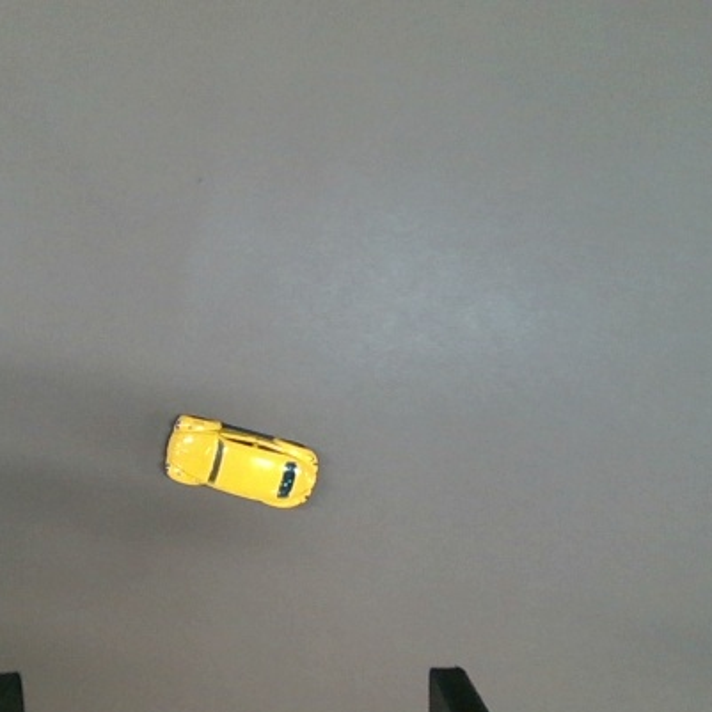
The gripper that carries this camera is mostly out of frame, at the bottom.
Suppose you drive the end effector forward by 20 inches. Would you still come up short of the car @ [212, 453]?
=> No.
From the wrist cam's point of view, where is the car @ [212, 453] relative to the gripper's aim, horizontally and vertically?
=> Shift it 1.1 inches to the left and 0.4 inches up.
